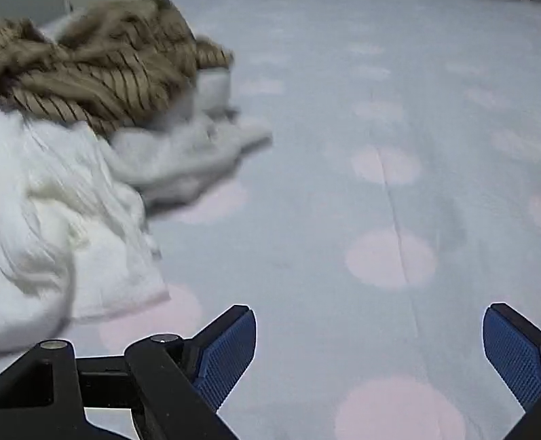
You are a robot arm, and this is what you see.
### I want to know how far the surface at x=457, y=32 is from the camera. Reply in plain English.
The z-distance from the camera to the surface at x=457, y=32 is 0.952 m.

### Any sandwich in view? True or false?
False.

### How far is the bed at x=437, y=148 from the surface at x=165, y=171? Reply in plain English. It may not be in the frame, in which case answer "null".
As the crow flies, the bed at x=437, y=148 to the surface at x=165, y=171 is 0.288 m.

